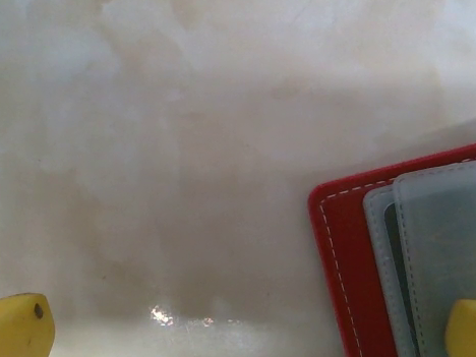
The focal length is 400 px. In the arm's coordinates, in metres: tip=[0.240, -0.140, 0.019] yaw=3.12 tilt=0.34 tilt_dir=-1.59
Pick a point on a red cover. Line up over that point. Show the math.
Red cover: pixel (338, 216)
Going straight down, the gripper lands at: (249, 299)
Offset right in the picture ~ 0.022 m
Offset up in the picture ~ 0.022 m
Picture right, in the arm's axes = (cos(yaw), sin(yaw)) = (cos(3.12), sin(3.12)) = (-1.000, 0.022)
Picture up, in the arm's axes = (-sin(yaw), cos(yaw)) = (-0.022, -1.000)
Move = offset right * picture right + offset up * picture up = 0.022 * (-1.000, 0.022) + 0.022 * (-0.022, -1.000) = (-0.022, -0.022) m
Target = tip + move = (0.240, -0.140) + (-0.022, -0.022) = (0.218, -0.162) m
Distance to move = sqrt((-0.022)**2 + (-0.022)**2) = 0.031 m
Already lined up (within 0.02 m)? 0.031 >= 0.02, so no
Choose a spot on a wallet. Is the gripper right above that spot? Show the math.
Wallet: pixel (426, 233)
Going straight down, the gripper lands at: (249, 299)
Offset right in the picture ~ 0.043 m
Offset up in the picture ~ 0.019 m
Picture right, in the arm's axes = (cos(yaw), sin(yaw)) = (cos(3.12), sin(3.12)) = (-1.000, 0.022)
Picture up, in the arm's axes = (-sin(yaw), cos(yaw)) = (-0.022, -1.000)
Move = offset right * picture right + offset up * picture up = 0.043 * (-1.000, 0.022) + 0.019 * (-0.022, -1.000) = (-0.043, -0.018) m
Target = tip + move = (0.240, -0.140) + (-0.043, -0.018) = (0.197, -0.158) m
Distance to move = sqrt((-0.043)**2 + (-0.018)**2) = 0.047 m
Lined up (within 0.02 m)? 0.047 >= 0.02, so no
